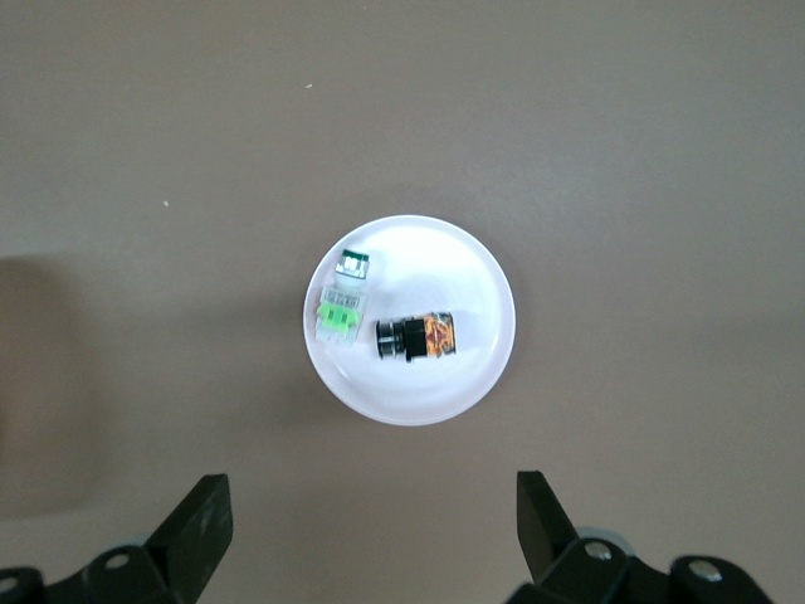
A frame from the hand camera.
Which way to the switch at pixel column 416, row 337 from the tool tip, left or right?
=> right
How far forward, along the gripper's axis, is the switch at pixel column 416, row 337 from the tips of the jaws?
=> 0.254 metres
